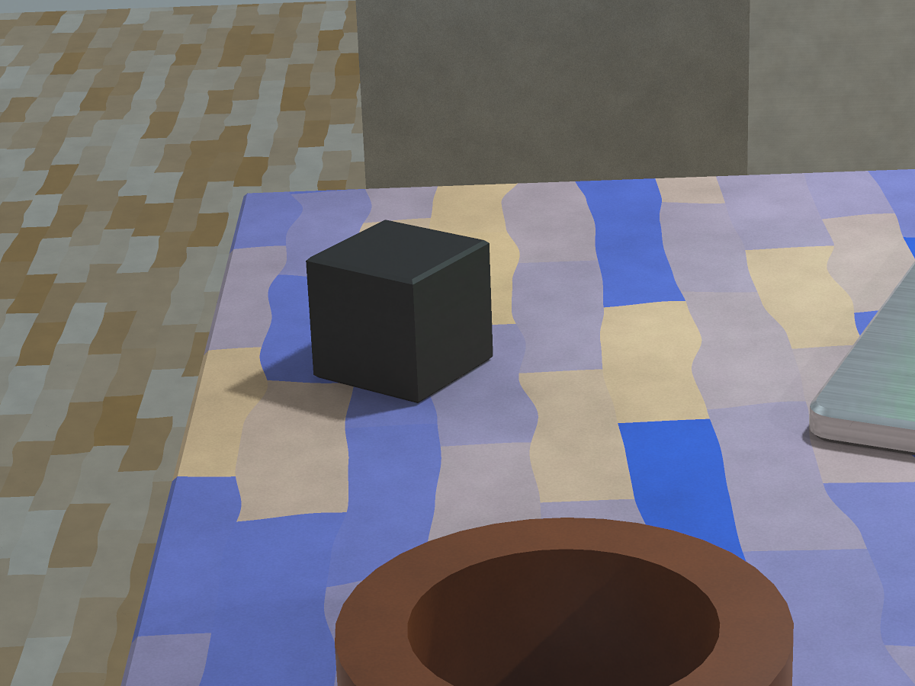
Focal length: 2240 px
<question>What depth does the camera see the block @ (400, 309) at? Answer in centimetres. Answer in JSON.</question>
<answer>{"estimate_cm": 77.2}</answer>
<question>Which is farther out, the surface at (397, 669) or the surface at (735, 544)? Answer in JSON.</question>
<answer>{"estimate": "surface at (735, 544)"}</answer>
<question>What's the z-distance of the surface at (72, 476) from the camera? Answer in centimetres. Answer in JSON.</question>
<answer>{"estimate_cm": 286.3}</answer>
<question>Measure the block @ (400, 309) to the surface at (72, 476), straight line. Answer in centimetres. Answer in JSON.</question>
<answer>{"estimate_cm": 215.2}</answer>
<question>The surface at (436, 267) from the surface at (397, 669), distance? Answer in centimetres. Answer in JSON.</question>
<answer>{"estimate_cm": 26.9}</answer>
